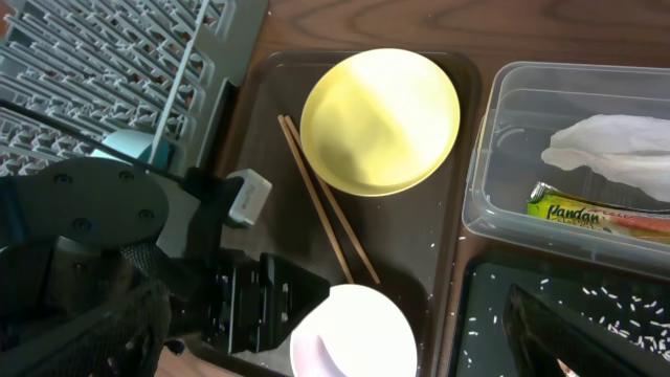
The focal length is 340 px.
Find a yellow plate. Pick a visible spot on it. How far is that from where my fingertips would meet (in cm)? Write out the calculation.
Where the fingertips would meet: at (331, 311), depth ~ 9.5 cm
Yellow plate: at (380, 120), depth ~ 41.1 cm
Forward = object depth - fingertip depth = 41.1 - 9.5 = 31.6 cm
Right of the fingertips ~ 5.9 cm
Down from the fingertips ~ -11.4 cm
Straight-line distance = sqrt(forward**2 + right**2 + down**2) = sqrt(31.6**2 + 5.9**2 + (-11.4)**2) = 34.1 cm
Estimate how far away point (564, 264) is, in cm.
31.7
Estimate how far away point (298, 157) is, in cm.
42.9
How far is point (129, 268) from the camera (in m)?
0.171
